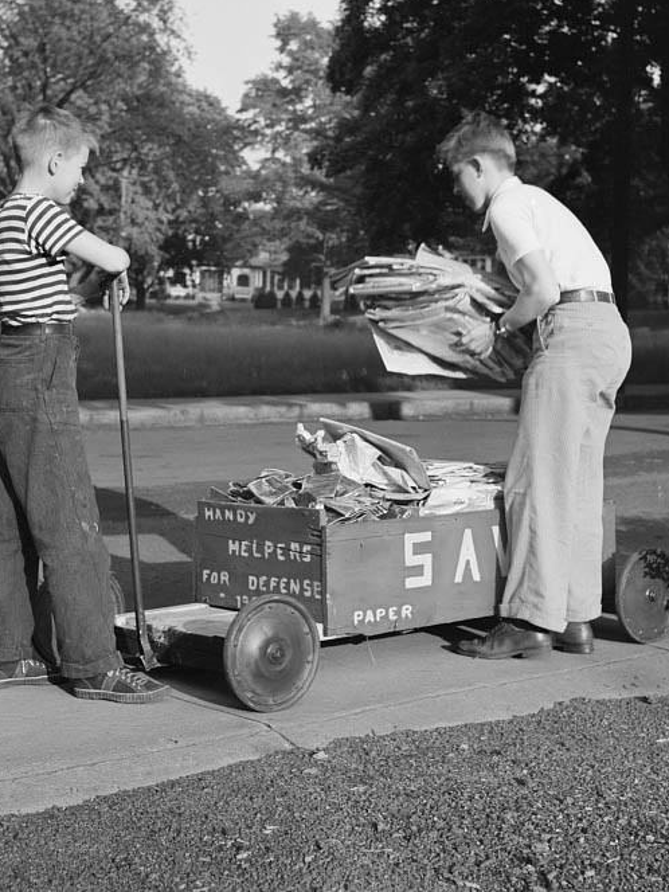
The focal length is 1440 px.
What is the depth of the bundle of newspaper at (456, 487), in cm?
576.0
